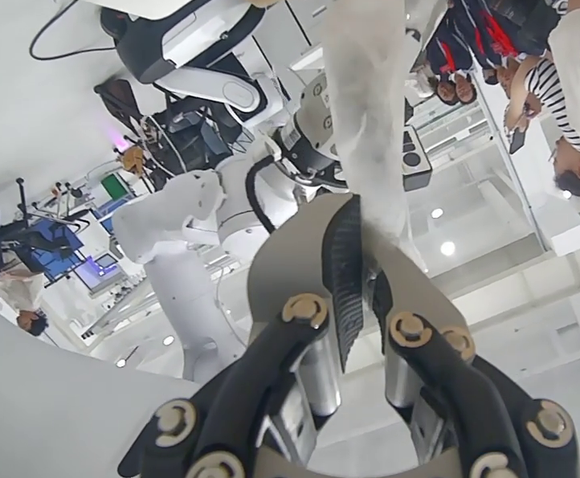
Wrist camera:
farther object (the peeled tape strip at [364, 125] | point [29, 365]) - Point [29, 365].
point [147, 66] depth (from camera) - 1.836 meters.
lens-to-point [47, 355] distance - 0.492 meters.
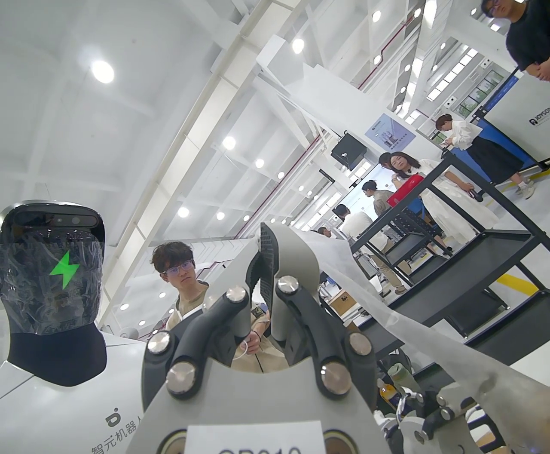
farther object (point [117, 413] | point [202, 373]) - Point [117, 413].
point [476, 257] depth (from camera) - 0.689 meters.
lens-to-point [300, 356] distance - 0.075 meters.
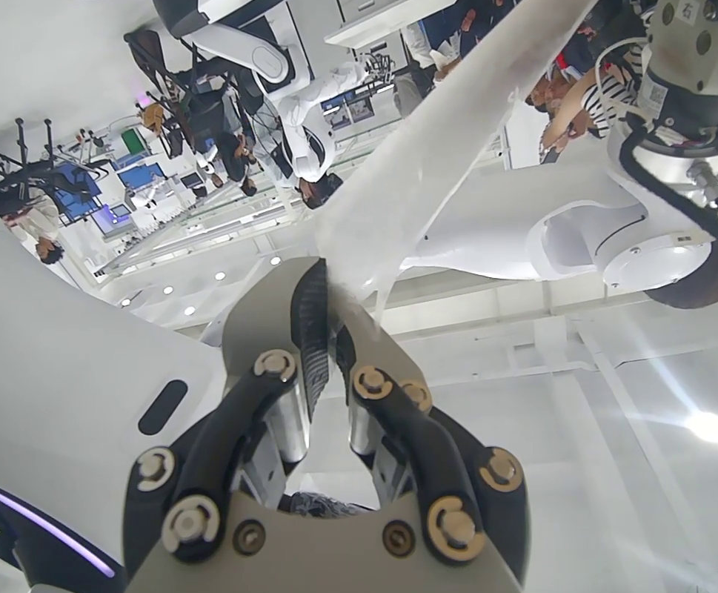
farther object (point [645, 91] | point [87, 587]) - Point [87, 587].
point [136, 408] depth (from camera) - 0.336 meters.
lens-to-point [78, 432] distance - 0.295 meters.
